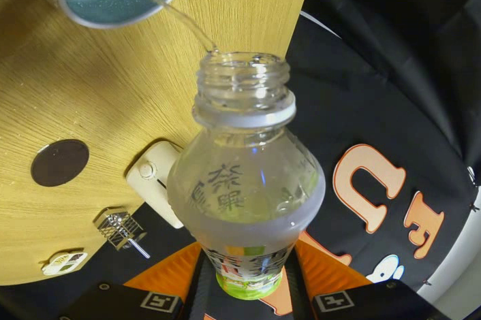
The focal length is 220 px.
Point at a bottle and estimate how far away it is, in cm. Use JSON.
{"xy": [245, 176], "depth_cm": 7.3}
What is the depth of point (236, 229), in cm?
7.2
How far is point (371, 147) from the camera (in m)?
0.781
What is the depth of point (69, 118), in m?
0.224
